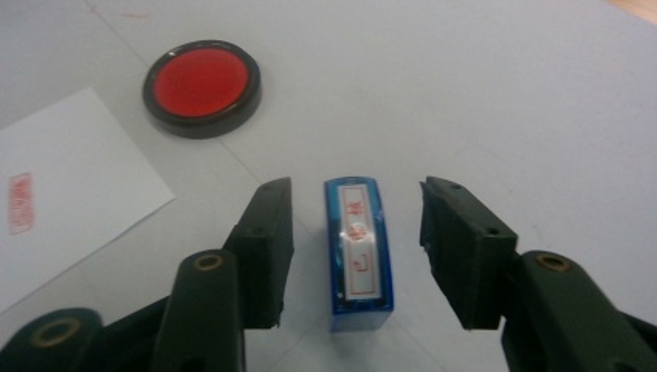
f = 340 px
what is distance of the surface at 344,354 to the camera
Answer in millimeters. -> 144 millimeters
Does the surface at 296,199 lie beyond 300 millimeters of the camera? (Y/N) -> N
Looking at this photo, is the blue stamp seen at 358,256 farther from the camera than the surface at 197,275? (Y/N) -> Y
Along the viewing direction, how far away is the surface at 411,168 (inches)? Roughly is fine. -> 7 inches
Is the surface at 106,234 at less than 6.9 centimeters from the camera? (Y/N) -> N
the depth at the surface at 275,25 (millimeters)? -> 244 millimeters
